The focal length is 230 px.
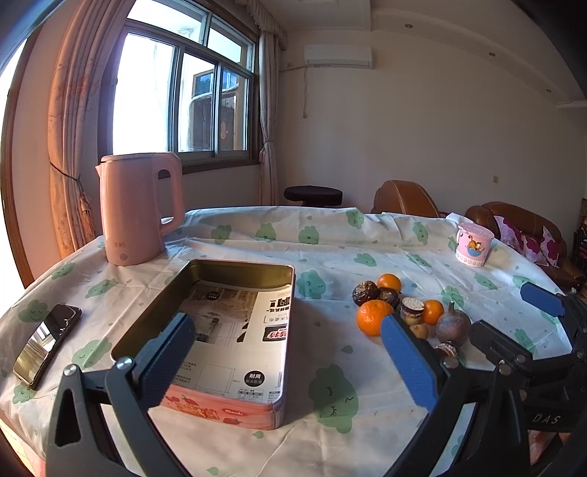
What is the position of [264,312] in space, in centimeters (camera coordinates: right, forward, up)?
(-2.8, 27.2, -7.6)

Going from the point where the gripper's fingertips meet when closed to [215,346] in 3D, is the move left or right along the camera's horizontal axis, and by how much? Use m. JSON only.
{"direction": "left", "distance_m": 0.076}

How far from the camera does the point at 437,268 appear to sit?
0.387m

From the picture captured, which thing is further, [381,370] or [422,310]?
[422,310]

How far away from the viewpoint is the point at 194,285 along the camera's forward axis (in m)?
0.309

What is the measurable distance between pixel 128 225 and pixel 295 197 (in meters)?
1.901

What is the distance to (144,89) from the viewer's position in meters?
0.894

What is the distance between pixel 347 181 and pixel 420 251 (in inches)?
85.21

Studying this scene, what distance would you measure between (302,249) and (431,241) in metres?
0.333

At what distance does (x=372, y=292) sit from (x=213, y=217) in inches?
14.68

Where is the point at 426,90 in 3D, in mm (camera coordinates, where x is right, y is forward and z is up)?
(1598, 1694, 1836)

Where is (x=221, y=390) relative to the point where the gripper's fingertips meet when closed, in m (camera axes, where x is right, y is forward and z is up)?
(-0.058, 0.035, -0.090)

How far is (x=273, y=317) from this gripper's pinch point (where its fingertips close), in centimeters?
13.9

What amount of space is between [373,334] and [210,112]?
2.018 metres

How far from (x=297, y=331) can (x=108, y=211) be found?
393mm

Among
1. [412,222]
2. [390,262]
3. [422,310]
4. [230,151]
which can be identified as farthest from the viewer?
[230,151]

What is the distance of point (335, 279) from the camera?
347 millimetres

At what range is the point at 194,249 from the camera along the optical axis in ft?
1.406

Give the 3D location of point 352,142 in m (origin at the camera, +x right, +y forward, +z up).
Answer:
(0.743, 2.246, 1.230)

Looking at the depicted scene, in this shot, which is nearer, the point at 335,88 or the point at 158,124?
the point at 158,124

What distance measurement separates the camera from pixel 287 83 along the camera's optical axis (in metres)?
2.156

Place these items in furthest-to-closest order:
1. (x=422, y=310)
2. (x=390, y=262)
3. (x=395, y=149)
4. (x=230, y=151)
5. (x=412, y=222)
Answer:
(x=395, y=149)
(x=230, y=151)
(x=412, y=222)
(x=390, y=262)
(x=422, y=310)

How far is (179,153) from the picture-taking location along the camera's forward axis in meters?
1.317

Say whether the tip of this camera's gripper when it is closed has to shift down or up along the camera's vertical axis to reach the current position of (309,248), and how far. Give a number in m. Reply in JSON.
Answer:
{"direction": "up", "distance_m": 0.041}

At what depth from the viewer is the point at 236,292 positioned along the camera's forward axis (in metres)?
0.307

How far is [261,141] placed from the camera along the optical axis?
224.6cm

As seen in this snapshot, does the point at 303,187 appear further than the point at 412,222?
Yes
